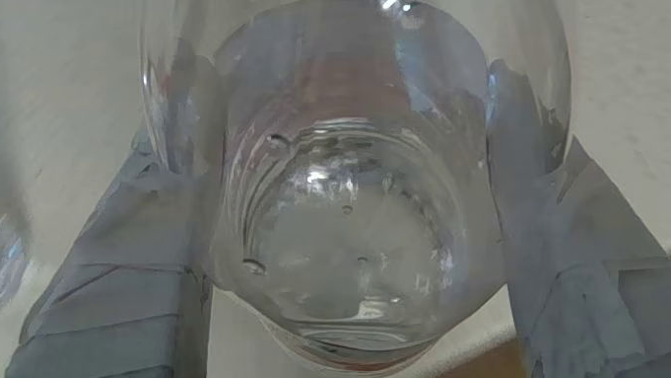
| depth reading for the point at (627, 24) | 16 inches |
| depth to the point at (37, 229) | 15 inches |
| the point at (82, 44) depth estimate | 16 inches |
